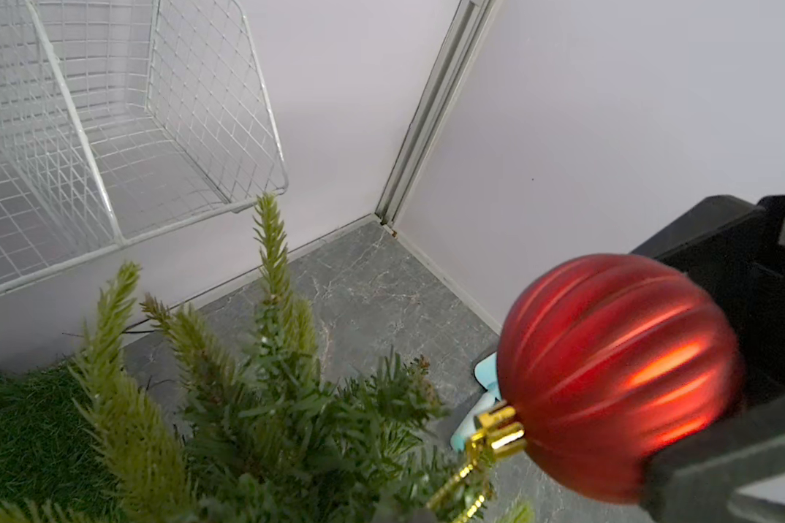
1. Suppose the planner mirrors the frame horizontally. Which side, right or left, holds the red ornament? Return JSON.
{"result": "left"}
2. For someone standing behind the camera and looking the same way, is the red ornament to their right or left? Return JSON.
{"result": "right"}
